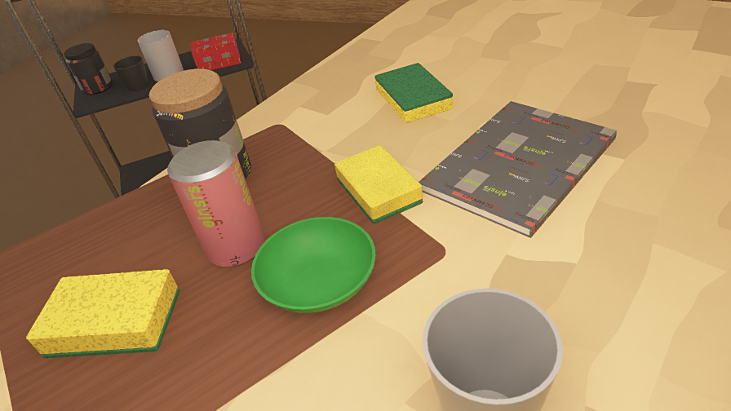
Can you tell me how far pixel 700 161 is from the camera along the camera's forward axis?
0.600 m

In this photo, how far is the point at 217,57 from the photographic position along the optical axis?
1519 mm

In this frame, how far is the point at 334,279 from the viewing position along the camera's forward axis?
529 millimetres

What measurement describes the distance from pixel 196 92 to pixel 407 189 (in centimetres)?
25.7

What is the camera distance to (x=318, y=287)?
1.717ft

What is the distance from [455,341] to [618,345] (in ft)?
0.509

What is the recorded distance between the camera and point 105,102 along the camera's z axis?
146.7 cm

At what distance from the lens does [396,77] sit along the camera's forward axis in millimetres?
790

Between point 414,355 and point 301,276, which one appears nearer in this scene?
point 414,355

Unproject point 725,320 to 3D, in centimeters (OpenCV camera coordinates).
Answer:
(30.0, 9.5, 44.5)

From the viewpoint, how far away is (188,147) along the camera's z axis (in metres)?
0.527

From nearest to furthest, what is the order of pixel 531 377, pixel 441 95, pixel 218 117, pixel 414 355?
pixel 531 377, pixel 414 355, pixel 218 117, pixel 441 95

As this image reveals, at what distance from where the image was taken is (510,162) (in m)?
0.622

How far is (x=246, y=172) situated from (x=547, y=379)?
1.537 ft

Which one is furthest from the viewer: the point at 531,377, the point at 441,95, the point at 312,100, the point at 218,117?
the point at 312,100

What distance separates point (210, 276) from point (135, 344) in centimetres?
10.2

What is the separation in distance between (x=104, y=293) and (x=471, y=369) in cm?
35.2

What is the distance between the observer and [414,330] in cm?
47.6

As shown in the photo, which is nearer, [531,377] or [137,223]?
[531,377]

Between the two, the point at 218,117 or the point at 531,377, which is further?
the point at 218,117

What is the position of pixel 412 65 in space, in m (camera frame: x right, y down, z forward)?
(0.071, -0.213, 0.811)

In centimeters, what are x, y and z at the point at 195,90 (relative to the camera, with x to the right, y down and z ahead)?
(-18.9, -12.7, 59.3)

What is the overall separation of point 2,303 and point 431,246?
458 millimetres
